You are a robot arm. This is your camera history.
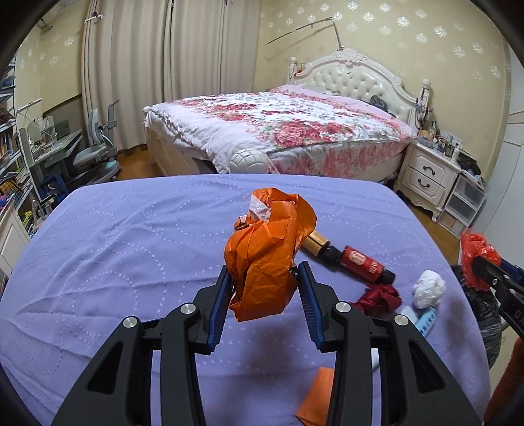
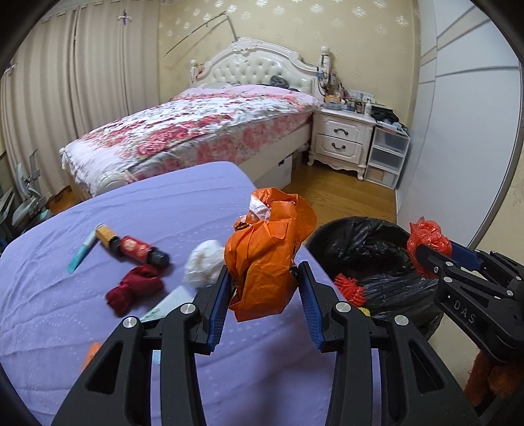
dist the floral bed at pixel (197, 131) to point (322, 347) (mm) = 764
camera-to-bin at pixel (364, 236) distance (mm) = 363
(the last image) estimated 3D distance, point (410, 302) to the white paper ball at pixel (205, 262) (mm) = 361
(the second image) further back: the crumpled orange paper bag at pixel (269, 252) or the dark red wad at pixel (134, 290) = dark red wad
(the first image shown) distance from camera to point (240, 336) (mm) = 153
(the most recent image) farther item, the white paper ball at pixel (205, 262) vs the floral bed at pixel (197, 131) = floral bed
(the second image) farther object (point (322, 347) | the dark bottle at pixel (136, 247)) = dark bottle at pixel (136, 247)
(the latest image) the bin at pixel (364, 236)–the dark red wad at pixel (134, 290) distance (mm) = 382
